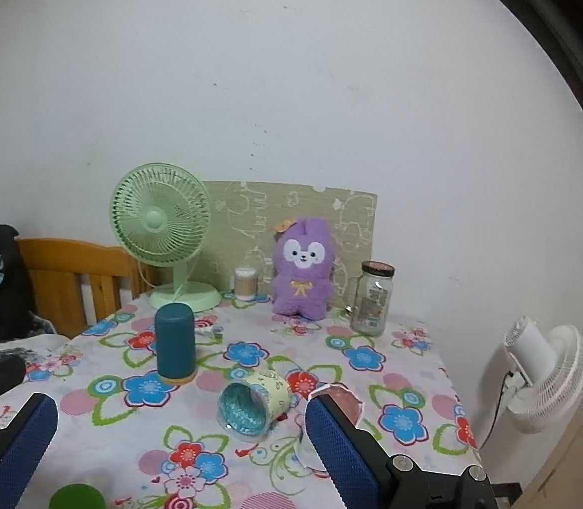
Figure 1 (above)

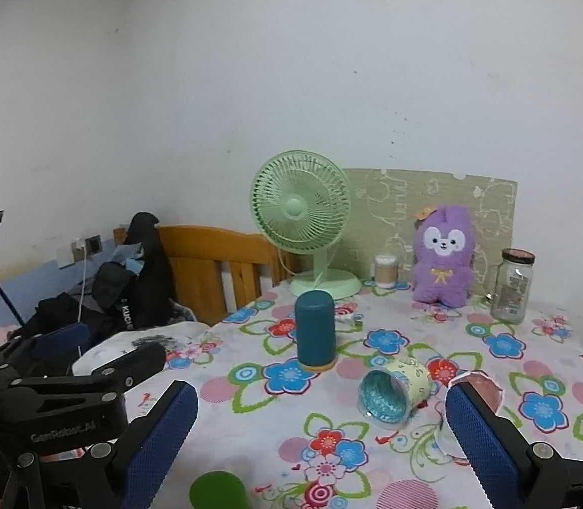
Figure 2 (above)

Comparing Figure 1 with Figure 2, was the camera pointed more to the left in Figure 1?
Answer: No.
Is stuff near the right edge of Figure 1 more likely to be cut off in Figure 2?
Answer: Yes.
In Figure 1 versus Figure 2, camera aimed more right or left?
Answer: Right.
